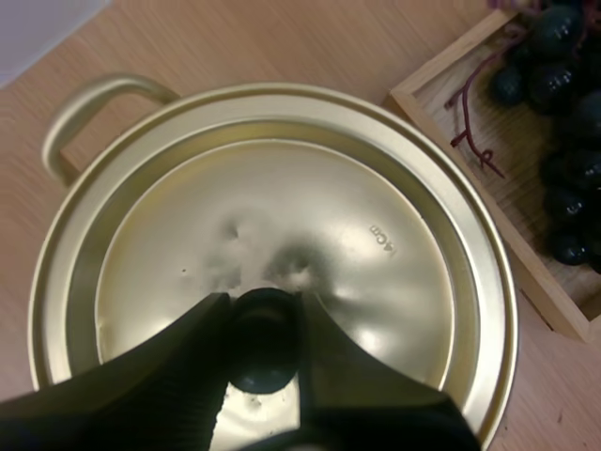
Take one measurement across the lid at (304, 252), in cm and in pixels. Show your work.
Actual size ≈ 17.0 cm
Opposite edges: (56, 220), (510, 280)
Size in pixels = √((510 − 56)² + (280 − 220)²) = 458 px
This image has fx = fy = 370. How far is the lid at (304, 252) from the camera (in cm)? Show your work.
Depth = focal length × actual size ÷ size in pixels = 370 × 17.0 ÷ 458 = 13.7 cm
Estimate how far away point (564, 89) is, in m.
0.164
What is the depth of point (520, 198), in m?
0.200
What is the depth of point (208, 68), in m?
0.215
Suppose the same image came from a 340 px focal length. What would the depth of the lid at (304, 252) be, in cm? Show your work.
Depth = focal length × actual size ÷ size in pixels = 340 × 17.0 ÷ 458 = 12.6 cm
